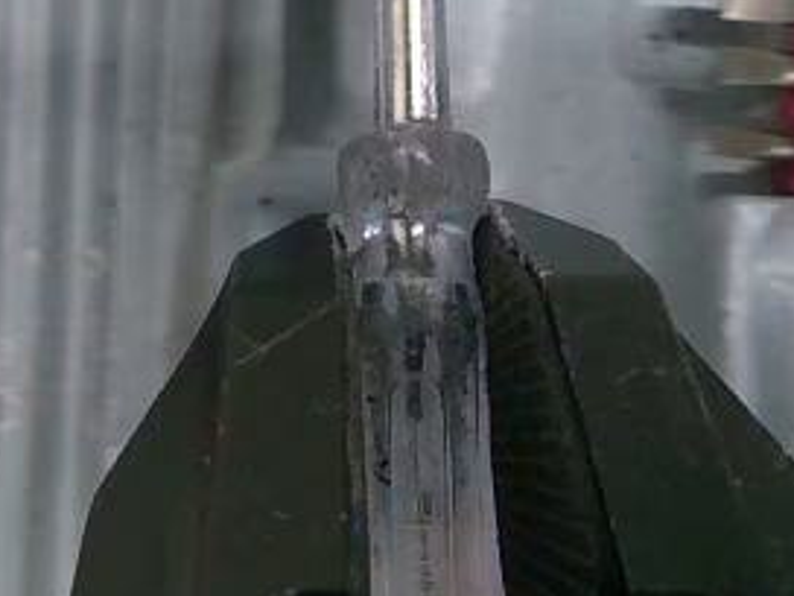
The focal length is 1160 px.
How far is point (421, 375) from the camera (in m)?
0.096
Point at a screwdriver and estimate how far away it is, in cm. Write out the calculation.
Position in the image: (410, 176)
Opposite edges: (342, 202), (485, 197)
Span in the image = √((485 − 342)² + (202 − 197)²) = 143 px
Actual span ≈ 1.2 cm
Depth = focal length × actual span / span in the image = 1160 × 1.2 / 143 = 9.7 cm
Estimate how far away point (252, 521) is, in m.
0.062
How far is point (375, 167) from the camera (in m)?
0.099
